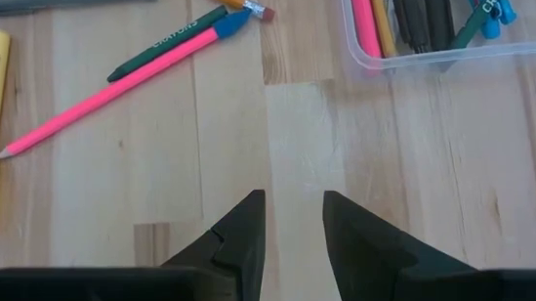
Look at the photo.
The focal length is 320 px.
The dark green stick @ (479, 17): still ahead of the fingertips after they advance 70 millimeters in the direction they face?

yes

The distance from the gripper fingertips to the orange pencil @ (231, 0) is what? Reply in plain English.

approx 152 millimeters

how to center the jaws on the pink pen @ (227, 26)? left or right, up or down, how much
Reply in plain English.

34 millimeters to the left and 57 millimeters up in the tool frame.

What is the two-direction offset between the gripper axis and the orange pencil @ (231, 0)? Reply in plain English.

To center the orange pencil @ (231, 0) on the tool axis, the gripper moves 32 millimeters to the left and 73 millimeters up.

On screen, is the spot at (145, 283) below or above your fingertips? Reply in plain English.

In the picture, the spot at (145, 283) is below the fingertips.

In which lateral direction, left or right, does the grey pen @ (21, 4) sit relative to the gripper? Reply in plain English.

Left.

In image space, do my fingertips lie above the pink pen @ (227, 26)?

No.

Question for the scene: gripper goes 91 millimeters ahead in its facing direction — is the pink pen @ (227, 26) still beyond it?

yes

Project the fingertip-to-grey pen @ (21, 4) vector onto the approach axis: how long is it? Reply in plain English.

About 138 millimeters.

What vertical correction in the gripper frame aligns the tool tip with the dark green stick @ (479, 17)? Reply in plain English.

The up/down move of the end effector in its own frame that lines it up with the dark green stick @ (479, 17) is 63 millimeters up.

